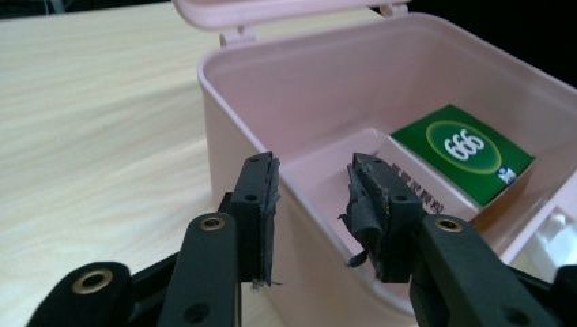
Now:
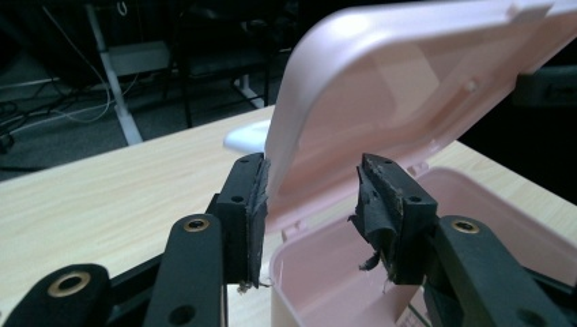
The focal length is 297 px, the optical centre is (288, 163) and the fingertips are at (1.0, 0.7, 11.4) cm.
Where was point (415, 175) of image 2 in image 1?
[392, 15]
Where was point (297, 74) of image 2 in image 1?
out of view
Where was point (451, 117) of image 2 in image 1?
out of view
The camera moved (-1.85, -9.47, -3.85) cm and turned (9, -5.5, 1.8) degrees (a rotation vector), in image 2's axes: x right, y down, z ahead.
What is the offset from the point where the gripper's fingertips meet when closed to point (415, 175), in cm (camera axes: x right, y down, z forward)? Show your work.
In image 1: (392, 15)
Lens distortion: small
Without the rotation = (392, 15) rotated by (-9, 5.5, -1.8) degrees = (413, 62)
Parallax in y = 62 - 175 = -113 px
Pixels from centre = 62 - 163 = -101 px
Depth = (focal length · move down - pixels from centre · move ahead) / parallax = (297 · (-9.47) - (-101) · (-3.85)) / (-113) = (-2812.59 - 388.85) / (-113) = -3201.44 / (-113) = 28.3 cm
Right of the camera = (x - centre x) · depth / focal length = (415 - 288) · 28.3 / 297 = 12.1 cm
Down from the camera = (y - centre y) · depth / focal length = (175 - 163) · 28.3 / 297 = 1.1 cm
From the fingertips = (right, down, depth) - fingertips = (12.1, 1.1, 28.3) - (1.0, 0.7, 11.4) = (11.1, 0.4, 16.9) cm
Between the fingers? no
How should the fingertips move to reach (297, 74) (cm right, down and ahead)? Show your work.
In image 1: out of view, so can't triangulate
Estimated depth ≈ 11.0 cm
Right of the camera = (x - centre x) · depth / focal length = (297 - 288) · 11.0 / 297 = 0.3 cm
Down from the camera = (y - centre y) · depth / focal length = (74 - 163) · 11.0 / 297 = -3.3 cm
From the fingertips = (right, down, depth) - fingertips = (0.3, -3.3, 11.0) - (1.0, 0.7, 11.4) = (-0.7, -4.0, -0.4) cm
Between the fingers? no
